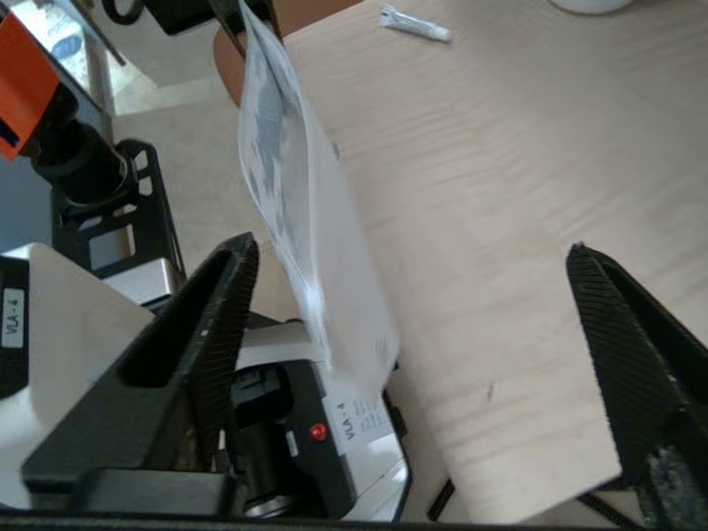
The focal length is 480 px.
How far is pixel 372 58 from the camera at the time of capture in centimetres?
45.2

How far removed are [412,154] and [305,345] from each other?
61.8 cm

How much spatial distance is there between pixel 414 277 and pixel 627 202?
159 mm

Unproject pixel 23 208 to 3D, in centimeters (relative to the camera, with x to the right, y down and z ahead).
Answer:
(-73.4, -12.7, 107.9)

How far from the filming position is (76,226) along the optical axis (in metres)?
0.664

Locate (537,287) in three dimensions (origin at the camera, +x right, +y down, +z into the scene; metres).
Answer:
(0.121, 0.015, 0.307)

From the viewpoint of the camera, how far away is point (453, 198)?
1.168 feet

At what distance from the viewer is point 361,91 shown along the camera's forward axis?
0.433 meters

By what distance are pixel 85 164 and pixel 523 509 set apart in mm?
620

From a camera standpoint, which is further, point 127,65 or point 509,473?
point 127,65

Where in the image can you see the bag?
(290, 185)

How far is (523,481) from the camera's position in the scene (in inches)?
9.94

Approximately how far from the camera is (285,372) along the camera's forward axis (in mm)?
944

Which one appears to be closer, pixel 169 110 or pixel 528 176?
pixel 528 176

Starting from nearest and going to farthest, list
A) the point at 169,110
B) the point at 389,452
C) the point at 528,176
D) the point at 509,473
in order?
the point at 509,473 → the point at 528,176 → the point at 389,452 → the point at 169,110

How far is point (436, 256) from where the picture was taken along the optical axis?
1.099 feet

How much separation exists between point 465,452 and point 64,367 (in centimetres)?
26.2

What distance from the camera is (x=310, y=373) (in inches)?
35.75
